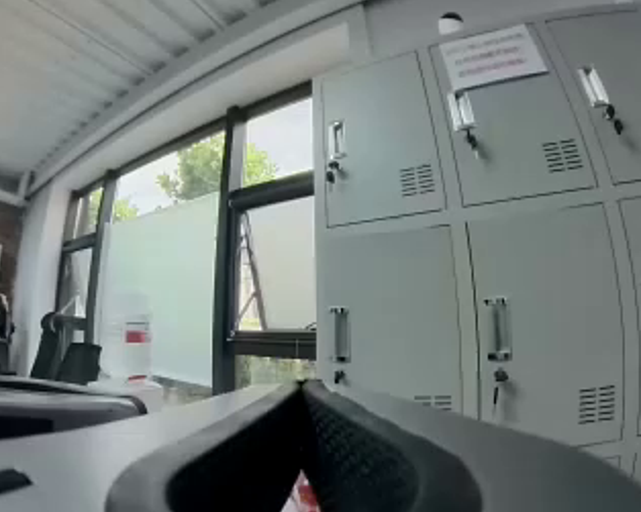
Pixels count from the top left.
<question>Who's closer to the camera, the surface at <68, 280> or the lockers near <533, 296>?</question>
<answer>The lockers near <533, 296></answer>
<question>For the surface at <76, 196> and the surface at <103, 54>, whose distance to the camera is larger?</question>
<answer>The surface at <76, 196></answer>
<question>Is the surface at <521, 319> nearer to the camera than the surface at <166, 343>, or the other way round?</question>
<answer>The surface at <521, 319></answer>
